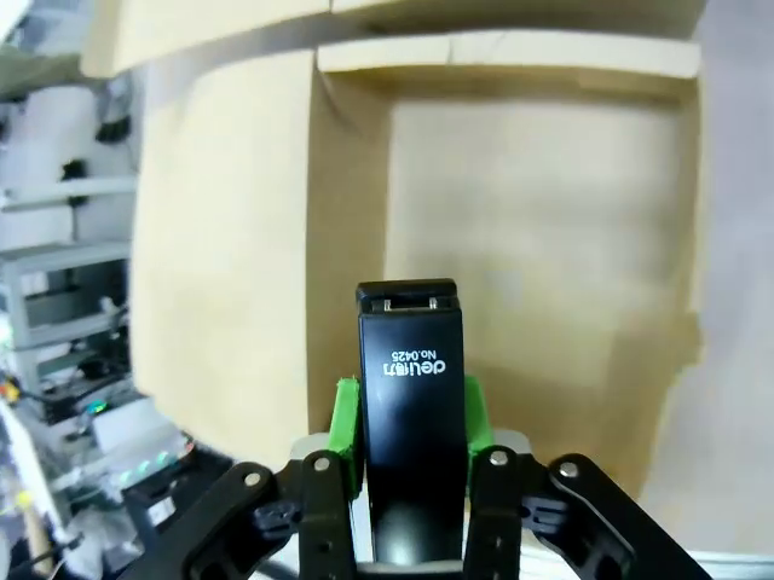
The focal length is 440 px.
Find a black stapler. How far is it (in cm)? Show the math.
Pixel: (409, 351)
Endpoints: (362, 423), (465, 419)
Apparent size = sqrt((465 - 362)**2 + (423 - 419)**2) = 103 px
Actual size ~ 2.7 cm
Distance from the camera = focal length * actual size / apparent size = 440 * 2.7 / 103 = 11.5 cm
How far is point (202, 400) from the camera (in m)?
0.278
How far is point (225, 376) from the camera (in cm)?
26.3
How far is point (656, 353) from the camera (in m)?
0.225
